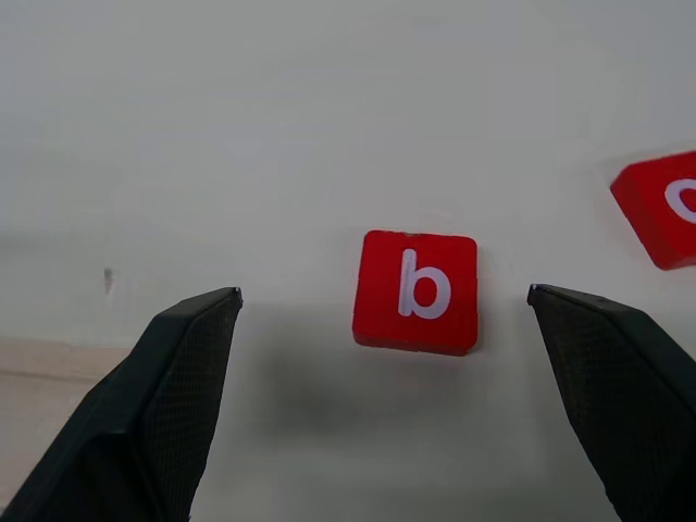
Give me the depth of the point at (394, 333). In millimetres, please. 113 millimetres
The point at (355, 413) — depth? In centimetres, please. 11.3 centimetres
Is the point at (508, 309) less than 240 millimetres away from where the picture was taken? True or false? true
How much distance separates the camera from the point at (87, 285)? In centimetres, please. 13.6 centimetres
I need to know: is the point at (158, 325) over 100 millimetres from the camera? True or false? false
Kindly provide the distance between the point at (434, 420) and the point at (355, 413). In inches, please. 0.8 inches
